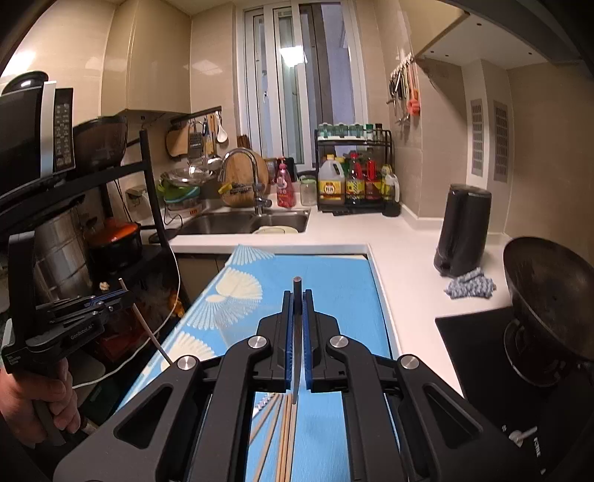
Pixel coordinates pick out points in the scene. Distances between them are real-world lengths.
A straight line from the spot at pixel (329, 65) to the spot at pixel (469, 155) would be 37.6 inches long.
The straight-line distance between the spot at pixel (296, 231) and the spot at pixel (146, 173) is 28.4 inches.
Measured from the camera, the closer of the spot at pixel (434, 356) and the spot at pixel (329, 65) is the spot at pixel (434, 356).
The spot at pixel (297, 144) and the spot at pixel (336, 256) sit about 33.4 inches from each other.
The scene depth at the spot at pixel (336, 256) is 30.7 inches.
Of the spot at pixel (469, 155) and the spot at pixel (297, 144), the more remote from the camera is the spot at pixel (297, 144).
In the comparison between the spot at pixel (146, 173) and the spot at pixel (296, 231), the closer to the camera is the spot at pixel (146, 173).
